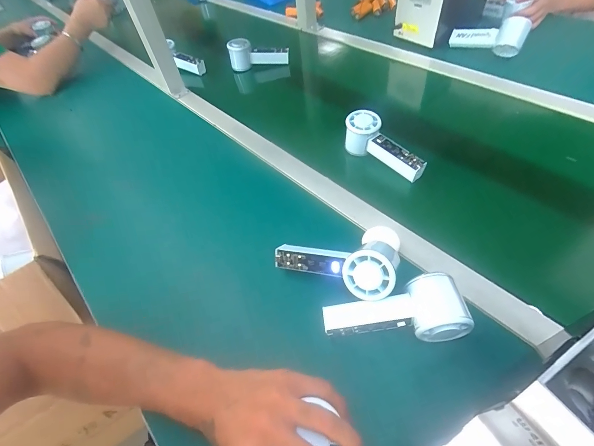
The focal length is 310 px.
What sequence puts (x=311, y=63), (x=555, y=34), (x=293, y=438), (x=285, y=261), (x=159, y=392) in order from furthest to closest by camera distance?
(x=311, y=63) > (x=555, y=34) > (x=285, y=261) > (x=159, y=392) > (x=293, y=438)

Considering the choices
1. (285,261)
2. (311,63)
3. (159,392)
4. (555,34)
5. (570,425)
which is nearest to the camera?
(570,425)

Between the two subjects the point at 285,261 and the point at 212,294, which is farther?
the point at 212,294

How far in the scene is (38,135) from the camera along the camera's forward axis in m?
0.903

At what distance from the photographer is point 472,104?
0.921m

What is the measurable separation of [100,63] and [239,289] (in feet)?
2.606

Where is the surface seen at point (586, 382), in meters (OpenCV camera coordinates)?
(0.239, 0.131, 0.258)

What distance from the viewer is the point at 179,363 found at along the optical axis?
314mm

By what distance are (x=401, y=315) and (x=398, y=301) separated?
17mm

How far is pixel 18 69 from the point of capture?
0.780 meters

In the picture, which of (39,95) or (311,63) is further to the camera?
(311,63)

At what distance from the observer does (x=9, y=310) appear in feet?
1.441

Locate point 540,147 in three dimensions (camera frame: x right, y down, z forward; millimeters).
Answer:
(698, -217, 897)

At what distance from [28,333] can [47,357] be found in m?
0.044

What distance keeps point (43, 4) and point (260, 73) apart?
1.329 meters

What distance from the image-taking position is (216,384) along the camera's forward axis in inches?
11.54

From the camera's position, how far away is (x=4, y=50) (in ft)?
2.466

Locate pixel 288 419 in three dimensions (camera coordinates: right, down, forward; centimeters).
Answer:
(-0.7, 15.5, 24.8)

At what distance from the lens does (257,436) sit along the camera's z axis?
0.235 m

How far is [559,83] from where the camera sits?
0.772 meters

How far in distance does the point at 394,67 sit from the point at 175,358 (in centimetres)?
86.2

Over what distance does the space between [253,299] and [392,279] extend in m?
0.744

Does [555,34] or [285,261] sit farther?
[555,34]
